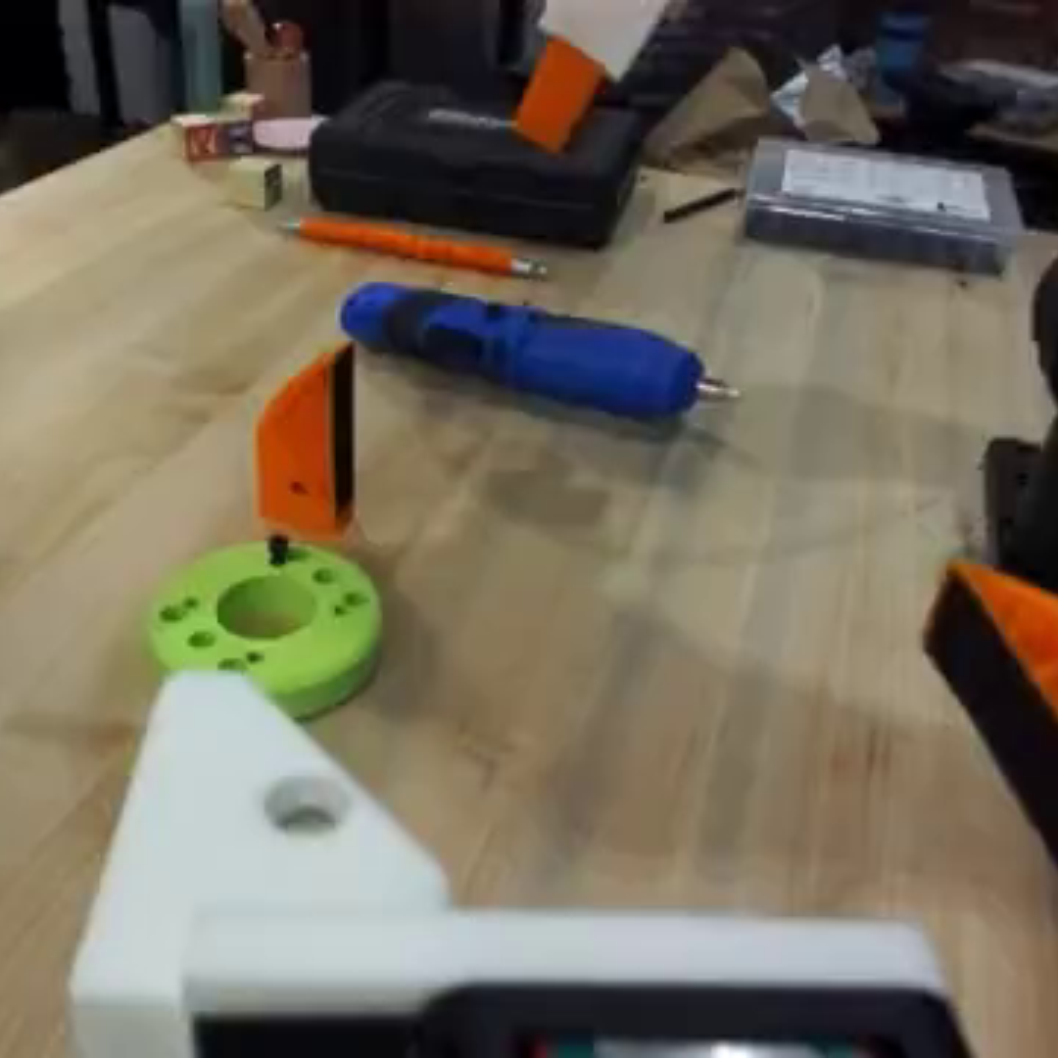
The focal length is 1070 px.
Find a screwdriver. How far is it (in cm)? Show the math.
Pixel: (612, 368)
Opposite edges: (345, 305), (731, 396)
Size in pixels = sqrt((731 - 345)^2 + (396 - 305)^2) = 397 px
Actual size ≈ 22.2 cm
Depth = focal length * actual size / size in pixels = 1070 * 22.2 / 397 = 59.8 cm
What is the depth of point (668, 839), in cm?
35.1
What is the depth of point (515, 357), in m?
0.57
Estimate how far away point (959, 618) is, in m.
0.18
